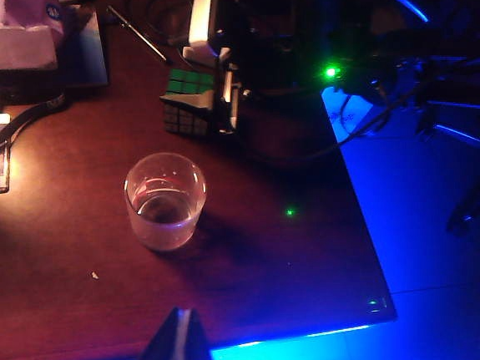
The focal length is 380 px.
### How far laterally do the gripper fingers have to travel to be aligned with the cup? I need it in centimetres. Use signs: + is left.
+5.6

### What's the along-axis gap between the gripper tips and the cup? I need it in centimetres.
30.4

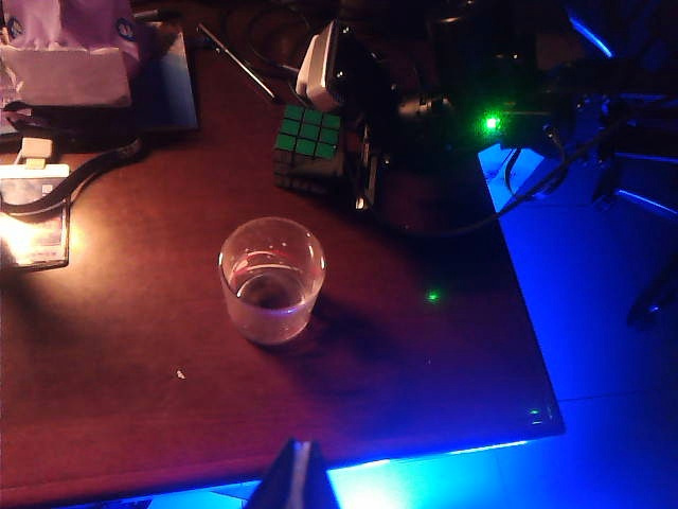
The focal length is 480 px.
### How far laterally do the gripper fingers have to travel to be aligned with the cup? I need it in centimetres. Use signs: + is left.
+6.2

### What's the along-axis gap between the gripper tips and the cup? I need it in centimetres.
30.8

